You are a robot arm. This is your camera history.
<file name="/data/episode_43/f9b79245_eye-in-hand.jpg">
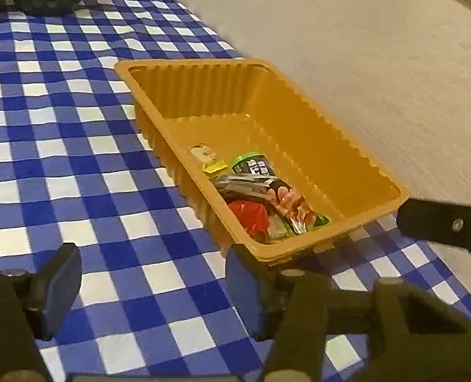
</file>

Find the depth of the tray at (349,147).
Looks like 48.0 cm.
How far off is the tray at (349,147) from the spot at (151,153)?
It comes to 21.2 cm.
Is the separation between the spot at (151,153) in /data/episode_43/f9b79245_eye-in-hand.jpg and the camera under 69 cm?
Yes
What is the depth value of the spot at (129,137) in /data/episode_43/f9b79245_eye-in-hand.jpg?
Estimated at 47.2 cm.
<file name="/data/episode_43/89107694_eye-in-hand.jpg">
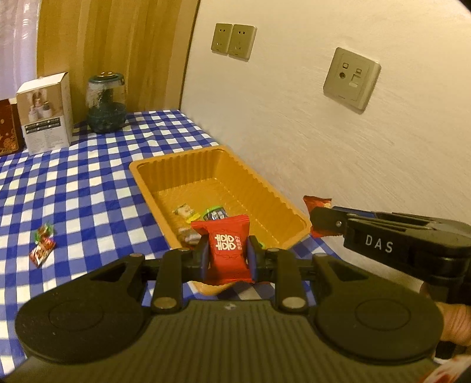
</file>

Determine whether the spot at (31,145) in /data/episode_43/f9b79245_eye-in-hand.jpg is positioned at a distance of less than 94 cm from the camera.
Yes
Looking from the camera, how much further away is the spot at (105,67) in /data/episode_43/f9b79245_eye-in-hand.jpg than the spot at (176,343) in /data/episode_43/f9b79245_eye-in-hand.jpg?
Close to 25.2 cm.
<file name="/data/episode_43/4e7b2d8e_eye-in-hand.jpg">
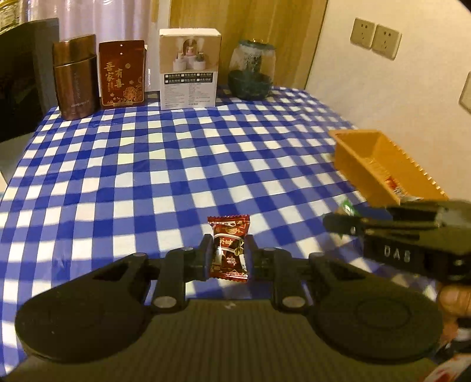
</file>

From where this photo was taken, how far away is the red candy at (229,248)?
The red candy at (229,248) sits about 14.9 cm away.
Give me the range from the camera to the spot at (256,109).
Its depth is about 53.9 cm.
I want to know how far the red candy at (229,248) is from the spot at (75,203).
The distance is about 24.1 cm.
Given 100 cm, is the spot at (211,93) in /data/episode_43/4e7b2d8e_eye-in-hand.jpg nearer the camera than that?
Yes
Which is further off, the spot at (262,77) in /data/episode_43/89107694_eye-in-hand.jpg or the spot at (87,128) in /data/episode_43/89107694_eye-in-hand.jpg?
The spot at (87,128) in /data/episode_43/89107694_eye-in-hand.jpg is deeper.
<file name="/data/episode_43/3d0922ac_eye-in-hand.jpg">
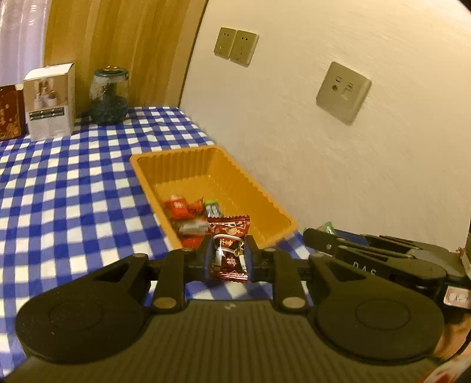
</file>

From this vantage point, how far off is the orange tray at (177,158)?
It's roughly 45.1 cm from the lens.
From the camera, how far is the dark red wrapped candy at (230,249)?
I'd say 14.8 cm.
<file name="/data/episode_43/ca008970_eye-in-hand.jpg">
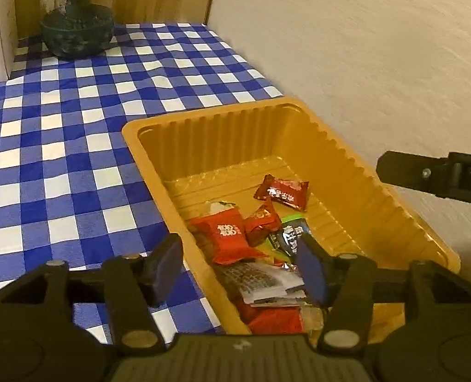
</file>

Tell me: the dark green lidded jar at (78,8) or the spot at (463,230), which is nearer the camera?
It looks like the spot at (463,230) is nearer.
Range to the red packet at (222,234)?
Its depth is about 28.3 cm.
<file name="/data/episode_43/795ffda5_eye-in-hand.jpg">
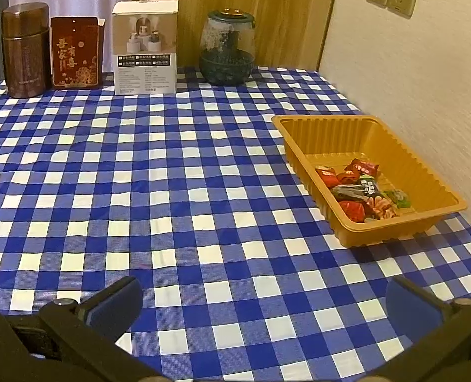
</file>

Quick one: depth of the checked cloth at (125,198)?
The checked cloth at (125,198) sits about 51.0 cm away.
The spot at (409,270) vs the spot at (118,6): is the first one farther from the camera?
No
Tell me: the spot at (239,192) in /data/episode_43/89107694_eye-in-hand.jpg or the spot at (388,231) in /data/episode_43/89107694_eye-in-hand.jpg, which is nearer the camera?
The spot at (388,231) in /data/episode_43/89107694_eye-in-hand.jpg is nearer the lens.
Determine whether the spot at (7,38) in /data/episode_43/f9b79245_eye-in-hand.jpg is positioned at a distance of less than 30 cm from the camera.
No
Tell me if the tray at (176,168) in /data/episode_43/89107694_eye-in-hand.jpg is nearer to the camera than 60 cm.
Yes
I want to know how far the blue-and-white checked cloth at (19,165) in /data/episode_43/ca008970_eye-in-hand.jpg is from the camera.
Estimated at 32.3 cm.
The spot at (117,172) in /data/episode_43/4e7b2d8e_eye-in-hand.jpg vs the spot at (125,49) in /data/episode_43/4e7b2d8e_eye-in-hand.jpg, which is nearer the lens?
It looks like the spot at (117,172) in /data/episode_43/4e7b2d8e_eye-in-hand.jpg is nearer.
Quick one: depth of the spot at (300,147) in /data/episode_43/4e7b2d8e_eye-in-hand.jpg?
I'd say 43.6 cm.
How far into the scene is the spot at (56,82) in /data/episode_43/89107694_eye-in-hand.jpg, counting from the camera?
35.8 cm or so.
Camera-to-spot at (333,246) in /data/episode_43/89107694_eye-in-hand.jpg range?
Around 38.9 cm.
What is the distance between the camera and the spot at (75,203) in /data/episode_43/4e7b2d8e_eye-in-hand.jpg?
Approximately 25.4 cm.
